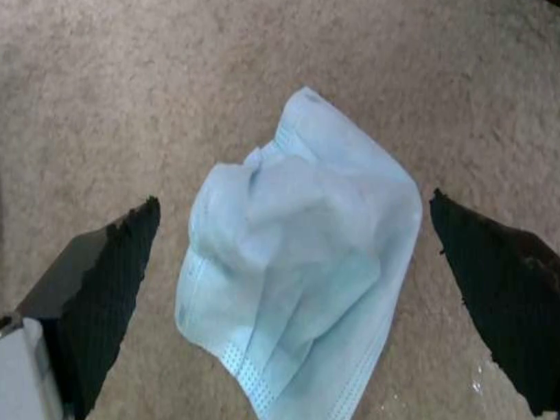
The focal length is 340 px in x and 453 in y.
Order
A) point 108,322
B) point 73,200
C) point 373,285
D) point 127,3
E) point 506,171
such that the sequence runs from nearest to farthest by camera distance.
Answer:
point 108,322 → point 373,285 → point 506,171 → point 73,200 → point 127,3

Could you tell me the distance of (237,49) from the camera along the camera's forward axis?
0.674 ft

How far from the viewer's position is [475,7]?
0.611 feet

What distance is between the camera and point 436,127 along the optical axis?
6.66 inches

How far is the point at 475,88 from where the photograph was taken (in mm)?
172

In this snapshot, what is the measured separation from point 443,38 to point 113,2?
0.221 meters

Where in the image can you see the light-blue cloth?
[298,257]

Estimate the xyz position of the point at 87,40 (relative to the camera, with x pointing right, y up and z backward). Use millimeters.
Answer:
(-136, 90, -231)

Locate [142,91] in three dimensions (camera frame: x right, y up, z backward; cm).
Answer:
(-8.7, 5.6, -20.8)

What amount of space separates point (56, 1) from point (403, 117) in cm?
26.1

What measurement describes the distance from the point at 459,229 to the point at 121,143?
182 mm

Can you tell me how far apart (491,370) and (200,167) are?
0.505ft

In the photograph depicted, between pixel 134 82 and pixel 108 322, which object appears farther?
pixel 134 82

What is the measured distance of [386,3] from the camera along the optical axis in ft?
0.647

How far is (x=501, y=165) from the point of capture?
0.159 meters

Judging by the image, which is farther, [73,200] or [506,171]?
[73,200]

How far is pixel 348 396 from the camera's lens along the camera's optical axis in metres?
0.133

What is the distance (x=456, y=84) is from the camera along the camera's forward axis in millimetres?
174
